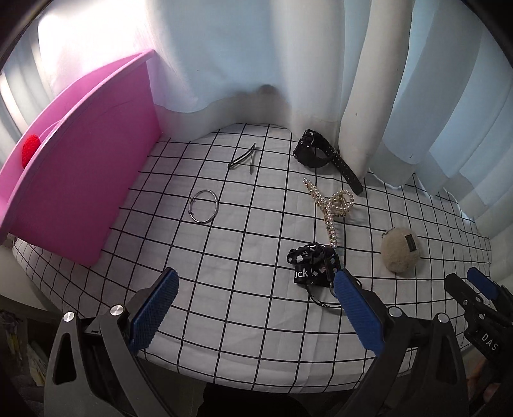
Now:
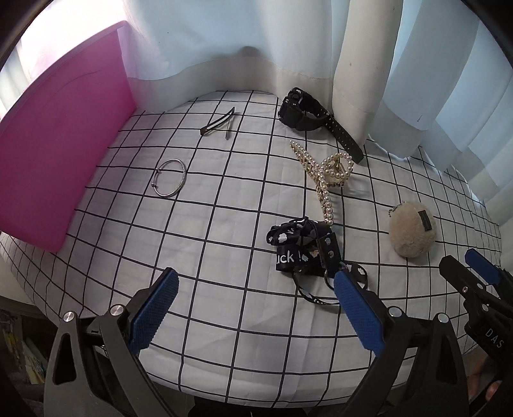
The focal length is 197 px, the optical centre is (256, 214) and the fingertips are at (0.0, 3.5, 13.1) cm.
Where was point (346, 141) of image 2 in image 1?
[349, 176]
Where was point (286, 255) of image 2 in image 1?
[302, 271]
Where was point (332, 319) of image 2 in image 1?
[335, 319]
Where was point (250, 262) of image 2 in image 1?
[274, 277]
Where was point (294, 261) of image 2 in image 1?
[308, 276]
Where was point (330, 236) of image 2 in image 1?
[334, 257]
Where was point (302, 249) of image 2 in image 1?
[313, 266]
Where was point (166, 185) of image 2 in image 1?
[201, 212]
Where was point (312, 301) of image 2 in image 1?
[320, 305]
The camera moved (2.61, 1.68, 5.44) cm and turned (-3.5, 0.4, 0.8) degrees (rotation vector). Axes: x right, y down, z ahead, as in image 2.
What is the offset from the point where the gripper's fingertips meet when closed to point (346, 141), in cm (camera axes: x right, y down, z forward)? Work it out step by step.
Same point in image 1: (349, 176)
Lens distortion: too large to triangulate
Depth by eye ≈ 23.2 cm
Right of the camera ≈ 12.2 cm
Down from the camera ≈ -9.8 cm
From the fingertips = (right, down, depth) - fingertips = (12.2, -9.8, 23.2) - (0.0, 3.5, 13.1) = (12.2, -13.3, 10.1) cm
Would the fingertips close on that exact spot? no
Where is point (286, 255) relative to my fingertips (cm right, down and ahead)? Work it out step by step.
Same point in image 1: (302, 271)
Lens distortion: too large to triangulate
Depth by eye ≈ 16.0 cm
Right of the camera = (x - centre x) * depth / focal length = (286 - 256) * 16.0 / 197 = 2.4 cm
Down from the camera = (y - centre y) * depth / focal length = (255 - 214) * 16.0 / 197 = 3.3 cm
From the fingertips = (right, down, depth) - fingertips = (2.4, 3.3, 16.0) - (0.0, 3.5, 13.1) = (2.4, -0.2, 2.9) cm
Would the fingertips close on that exact spot? no
